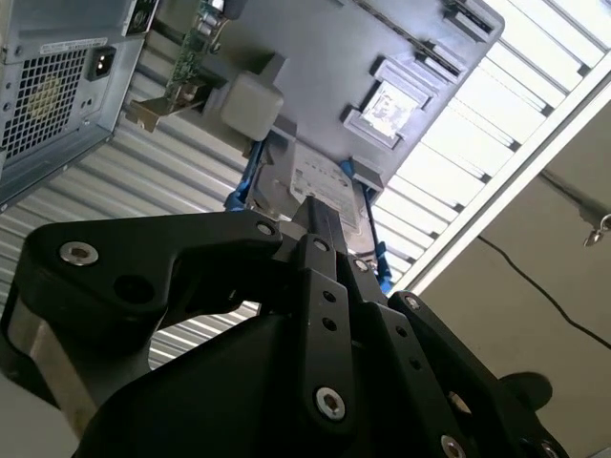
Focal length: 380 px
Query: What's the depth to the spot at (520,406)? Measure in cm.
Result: 8.7 cm
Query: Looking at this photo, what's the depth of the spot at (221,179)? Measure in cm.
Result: 38.4 cm
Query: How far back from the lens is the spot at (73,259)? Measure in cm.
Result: 6.8 cm
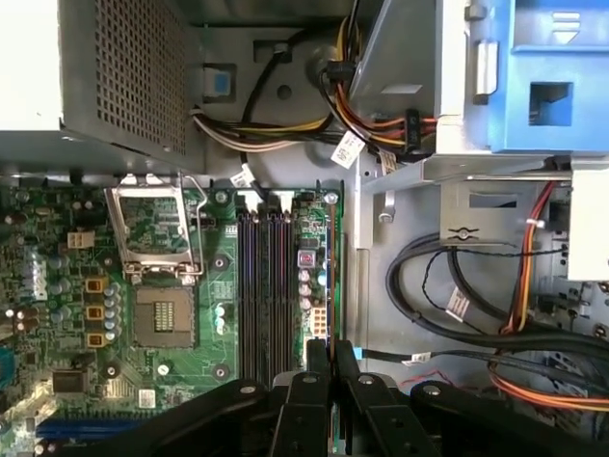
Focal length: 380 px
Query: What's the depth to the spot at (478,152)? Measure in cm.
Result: 10.4 cm
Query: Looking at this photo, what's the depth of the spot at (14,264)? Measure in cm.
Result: 25.2 cm
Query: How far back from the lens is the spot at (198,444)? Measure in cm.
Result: 9.0 cm
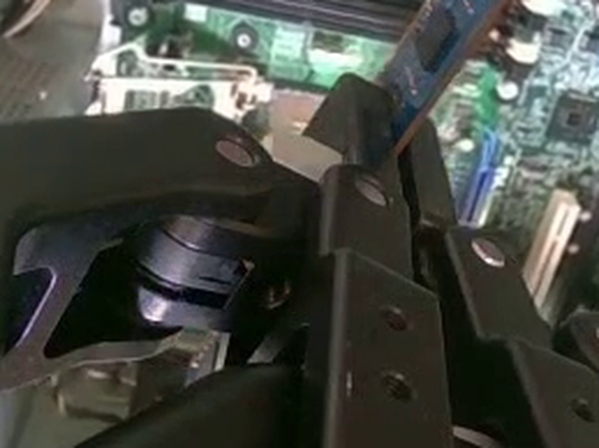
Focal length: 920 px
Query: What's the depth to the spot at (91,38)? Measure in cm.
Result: 37.1 cm
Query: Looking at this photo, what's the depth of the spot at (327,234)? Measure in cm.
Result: 10.8 cm
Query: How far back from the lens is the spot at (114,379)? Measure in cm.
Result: 40.8 cm
